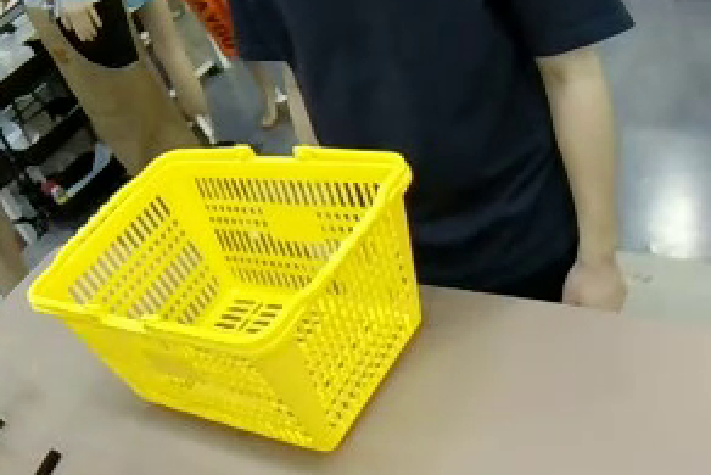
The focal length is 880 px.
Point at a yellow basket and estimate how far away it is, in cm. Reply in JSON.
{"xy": [242, 283], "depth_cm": 106.0}
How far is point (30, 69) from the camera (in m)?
3.105
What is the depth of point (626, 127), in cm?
260.9
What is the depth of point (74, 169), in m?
3.411
